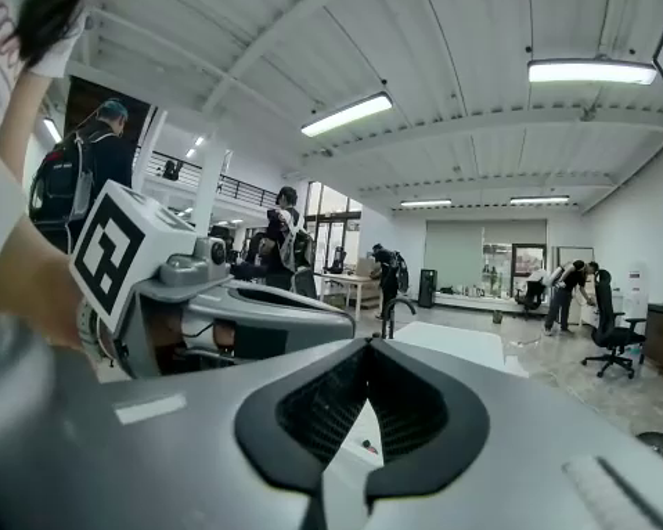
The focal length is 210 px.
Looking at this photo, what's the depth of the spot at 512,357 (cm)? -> Around 182.8 cm.
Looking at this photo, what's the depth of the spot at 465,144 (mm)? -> Depth: 2148 mm.
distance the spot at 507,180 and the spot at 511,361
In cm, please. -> Best guess: 294.5 cm.
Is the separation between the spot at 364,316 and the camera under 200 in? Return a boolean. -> true
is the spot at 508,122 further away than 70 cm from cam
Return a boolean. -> true
